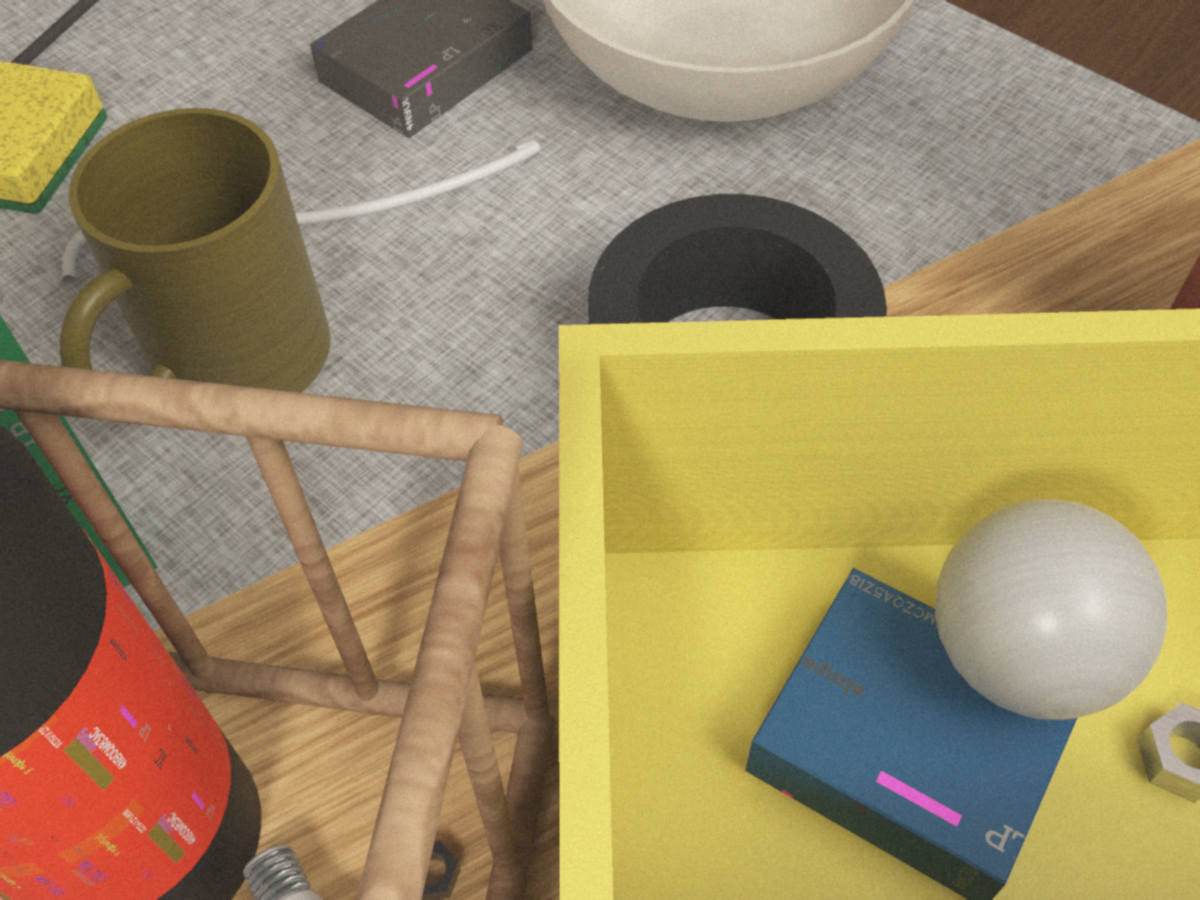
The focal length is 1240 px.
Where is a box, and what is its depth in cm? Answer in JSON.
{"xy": [906, 743], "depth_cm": 39.0}
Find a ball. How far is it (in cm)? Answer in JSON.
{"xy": [1051, 609], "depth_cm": 34.8}
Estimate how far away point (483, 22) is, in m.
0.613
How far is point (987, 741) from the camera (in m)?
0.390
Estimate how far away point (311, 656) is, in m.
0.445
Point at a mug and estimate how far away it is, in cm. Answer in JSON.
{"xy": [211, 283], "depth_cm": 44.4}
